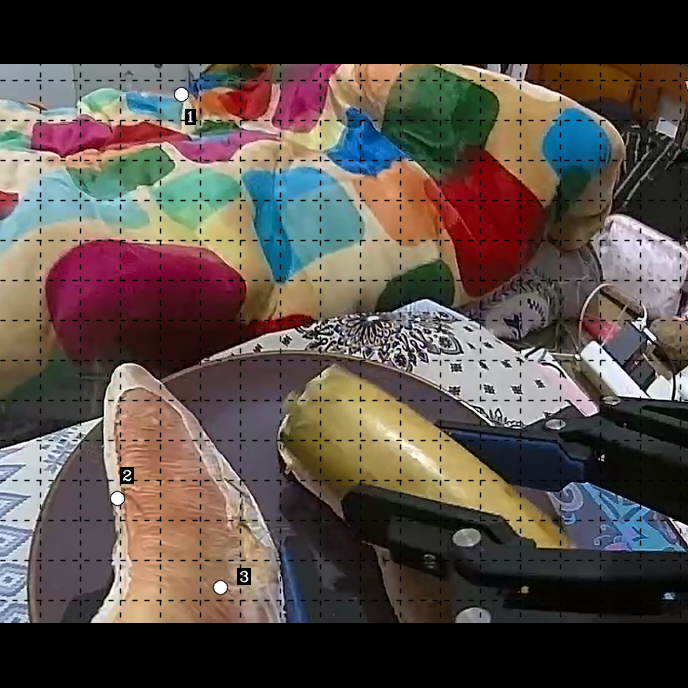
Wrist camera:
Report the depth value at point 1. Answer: 896 mm.
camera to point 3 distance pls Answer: 84 mm.
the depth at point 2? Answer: 91 mm.
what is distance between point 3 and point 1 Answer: 1011 mm.
